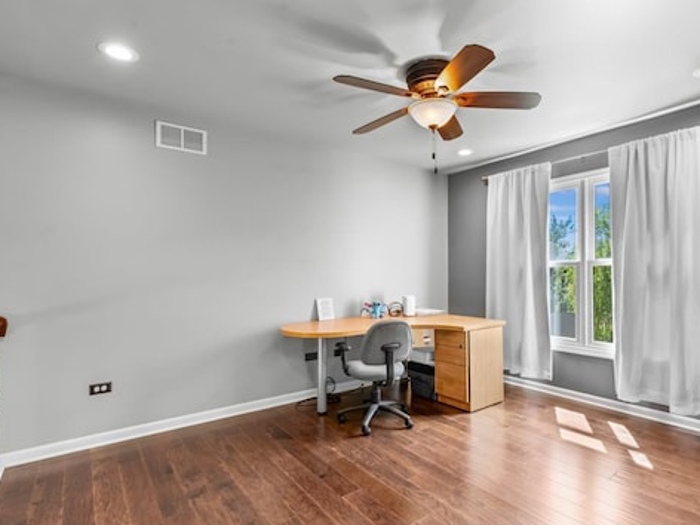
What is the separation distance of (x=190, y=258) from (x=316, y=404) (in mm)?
1741

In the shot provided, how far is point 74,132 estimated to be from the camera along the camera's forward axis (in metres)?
3.17

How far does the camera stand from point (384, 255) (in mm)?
4686

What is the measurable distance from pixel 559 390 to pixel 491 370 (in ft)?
2.76

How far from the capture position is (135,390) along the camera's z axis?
3302 mm

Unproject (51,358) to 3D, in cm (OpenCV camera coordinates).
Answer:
(-204, 67, 305)

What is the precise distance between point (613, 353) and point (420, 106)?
2.84 metres

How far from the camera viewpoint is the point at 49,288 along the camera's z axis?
3.06 metres

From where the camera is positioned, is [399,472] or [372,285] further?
[372,285]

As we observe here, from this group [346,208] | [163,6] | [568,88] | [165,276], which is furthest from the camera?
[346,208]

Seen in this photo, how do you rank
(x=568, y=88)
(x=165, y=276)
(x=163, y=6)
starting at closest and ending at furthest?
(x=163, y=6) < (x=568, y=88) < (x=165, y=276)

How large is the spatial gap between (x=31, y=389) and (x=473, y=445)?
121 inches

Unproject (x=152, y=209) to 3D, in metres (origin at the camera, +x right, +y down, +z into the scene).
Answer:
(-1.54, -0.41, 3.41)

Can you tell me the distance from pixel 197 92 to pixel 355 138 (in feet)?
4.78

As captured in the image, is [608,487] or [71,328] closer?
[608,487]

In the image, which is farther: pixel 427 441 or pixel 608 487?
pixel 427 441

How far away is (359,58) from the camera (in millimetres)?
2495

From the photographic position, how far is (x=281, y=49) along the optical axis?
2.47 m

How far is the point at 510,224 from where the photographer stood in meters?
4.23

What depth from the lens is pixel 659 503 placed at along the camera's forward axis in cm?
198

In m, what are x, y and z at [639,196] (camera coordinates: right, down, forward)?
(2.46, -0.56, 3.15)

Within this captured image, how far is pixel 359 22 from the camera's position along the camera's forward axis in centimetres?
215

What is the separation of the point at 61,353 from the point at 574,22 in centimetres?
388
